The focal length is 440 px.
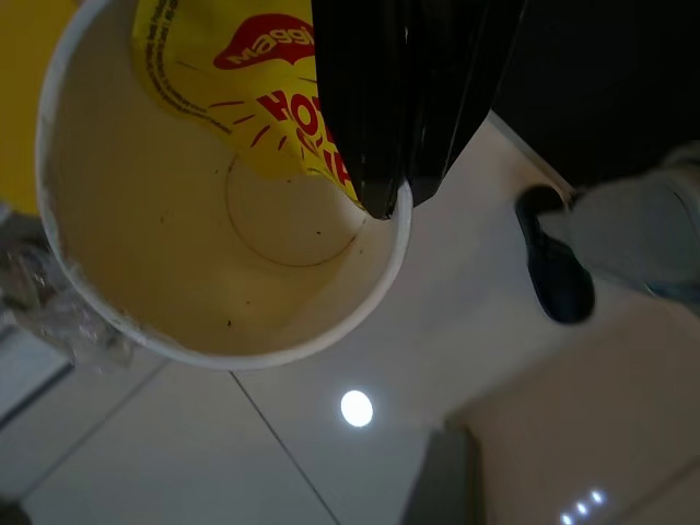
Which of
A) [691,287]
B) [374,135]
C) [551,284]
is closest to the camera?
[374,135]

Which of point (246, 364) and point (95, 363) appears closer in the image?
point (246, 364)

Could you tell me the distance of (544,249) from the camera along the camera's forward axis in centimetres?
57.8

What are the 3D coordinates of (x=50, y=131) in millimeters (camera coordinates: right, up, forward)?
(-59, 27, 84)

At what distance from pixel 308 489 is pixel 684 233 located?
601mm

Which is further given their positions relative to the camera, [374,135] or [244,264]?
[244,264]

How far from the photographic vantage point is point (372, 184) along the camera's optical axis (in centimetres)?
8.3

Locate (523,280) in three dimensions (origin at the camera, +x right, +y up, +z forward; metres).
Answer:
(0.242, -0.015, 0.603)

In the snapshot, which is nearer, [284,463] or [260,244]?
[260,244]

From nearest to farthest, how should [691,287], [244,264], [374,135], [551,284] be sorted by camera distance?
[374,135] < [244,264] < [691,287] < [551,284]

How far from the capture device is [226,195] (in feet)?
0.530

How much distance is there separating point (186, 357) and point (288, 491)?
668mm

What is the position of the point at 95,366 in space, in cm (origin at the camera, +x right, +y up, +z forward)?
(-39.6, -15.1, 66.8)

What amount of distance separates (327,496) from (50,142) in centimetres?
69.1

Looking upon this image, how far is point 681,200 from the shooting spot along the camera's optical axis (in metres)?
0.249

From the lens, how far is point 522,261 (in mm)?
603

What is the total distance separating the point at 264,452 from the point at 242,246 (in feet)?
1.940

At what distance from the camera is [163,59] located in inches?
3.86

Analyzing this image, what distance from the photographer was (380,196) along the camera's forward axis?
0.284 feet

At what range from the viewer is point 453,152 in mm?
77

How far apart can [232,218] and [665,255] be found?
0.887ft

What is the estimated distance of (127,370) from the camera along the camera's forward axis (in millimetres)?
669
